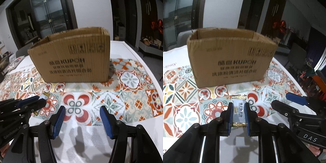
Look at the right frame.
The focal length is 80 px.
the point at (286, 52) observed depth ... 103.6 inches
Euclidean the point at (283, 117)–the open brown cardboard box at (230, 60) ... 9.1 inches
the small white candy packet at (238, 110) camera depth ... 4.6 inches
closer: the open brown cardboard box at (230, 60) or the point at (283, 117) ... the open brown cardboard box at (230, 60)
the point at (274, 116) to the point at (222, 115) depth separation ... 4.8 inches
